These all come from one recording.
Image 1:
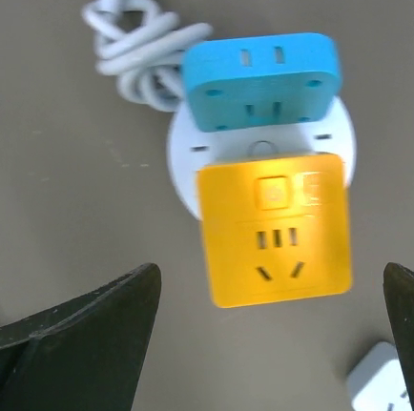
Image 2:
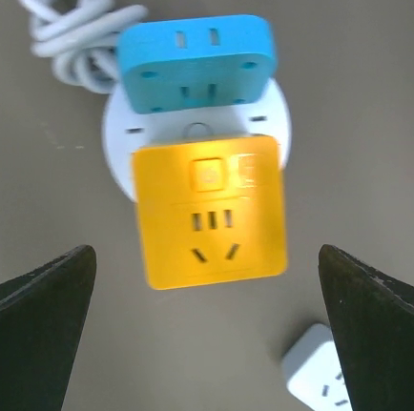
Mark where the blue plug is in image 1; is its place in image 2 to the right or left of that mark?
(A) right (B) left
B
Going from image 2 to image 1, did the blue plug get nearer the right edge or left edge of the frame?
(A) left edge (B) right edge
B
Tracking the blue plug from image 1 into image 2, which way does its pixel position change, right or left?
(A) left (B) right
A
